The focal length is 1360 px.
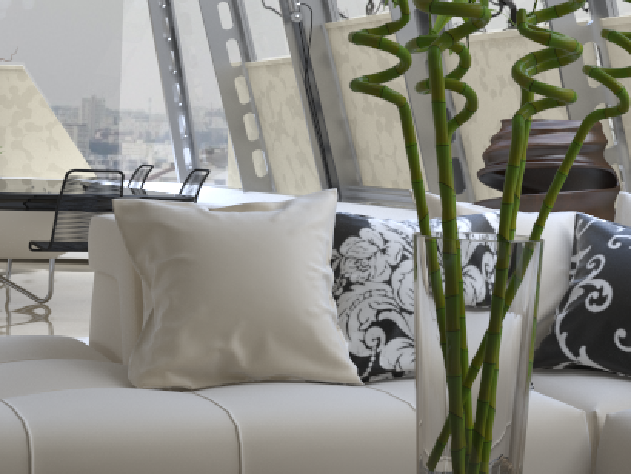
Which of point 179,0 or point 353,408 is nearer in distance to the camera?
point 353,408

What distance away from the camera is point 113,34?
12.0 m

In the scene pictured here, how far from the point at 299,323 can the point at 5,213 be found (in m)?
5.12

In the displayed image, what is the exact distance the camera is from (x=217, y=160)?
12.0 metres

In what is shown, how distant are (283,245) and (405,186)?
5.23 metres

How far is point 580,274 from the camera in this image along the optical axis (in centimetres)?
381

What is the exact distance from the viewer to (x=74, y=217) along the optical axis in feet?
25.2

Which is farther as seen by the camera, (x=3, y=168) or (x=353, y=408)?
(x=3, y=168)

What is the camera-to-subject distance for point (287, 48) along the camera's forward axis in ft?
32.5

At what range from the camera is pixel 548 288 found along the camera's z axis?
153 inches

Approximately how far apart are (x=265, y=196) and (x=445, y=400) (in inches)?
323

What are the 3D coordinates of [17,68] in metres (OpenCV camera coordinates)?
(-2.61, -1.48, 11.90)

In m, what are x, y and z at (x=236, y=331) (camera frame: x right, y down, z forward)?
(-0.19, 0.23, 3.37)

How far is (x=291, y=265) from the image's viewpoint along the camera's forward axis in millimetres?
3458

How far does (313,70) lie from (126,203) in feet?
18.3

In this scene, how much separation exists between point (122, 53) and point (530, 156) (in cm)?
730

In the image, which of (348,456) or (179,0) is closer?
(348,456)

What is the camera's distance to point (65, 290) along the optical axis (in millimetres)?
9822

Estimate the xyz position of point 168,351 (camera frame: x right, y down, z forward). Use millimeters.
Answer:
(-359, 279, 3354)

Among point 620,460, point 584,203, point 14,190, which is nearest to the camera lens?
point 620,460

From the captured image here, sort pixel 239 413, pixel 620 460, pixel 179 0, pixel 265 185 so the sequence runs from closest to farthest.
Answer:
1. pixel 239 413
2. pixel 620 460
3. pixel 265 185
4. pixel 179 0

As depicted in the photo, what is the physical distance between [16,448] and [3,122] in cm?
962

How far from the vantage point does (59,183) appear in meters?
9.80
